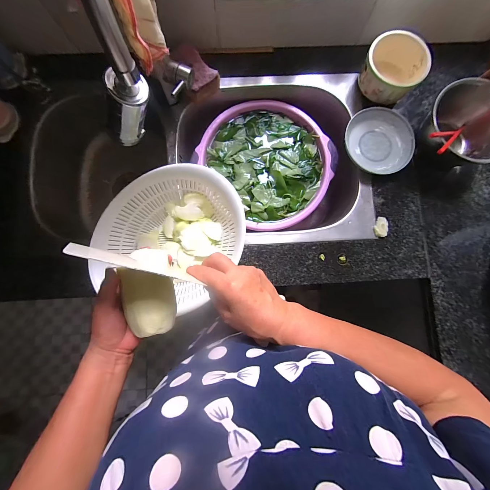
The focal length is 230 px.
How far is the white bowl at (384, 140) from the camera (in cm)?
50.9
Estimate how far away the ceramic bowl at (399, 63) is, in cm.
49.6
